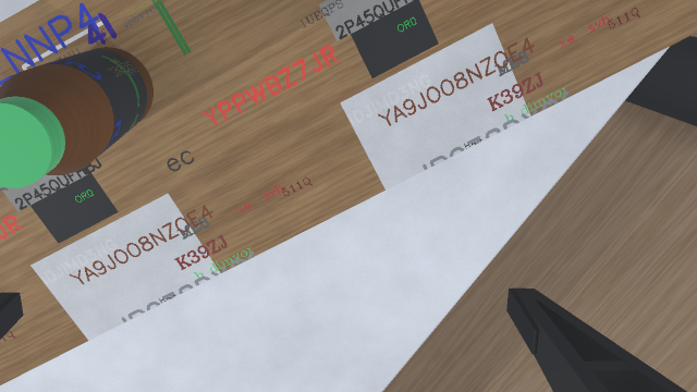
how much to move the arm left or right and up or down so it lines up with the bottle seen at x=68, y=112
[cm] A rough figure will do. left: 8 cm, up: 1 cm
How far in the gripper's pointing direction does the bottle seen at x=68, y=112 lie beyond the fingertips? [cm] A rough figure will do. 13 cm
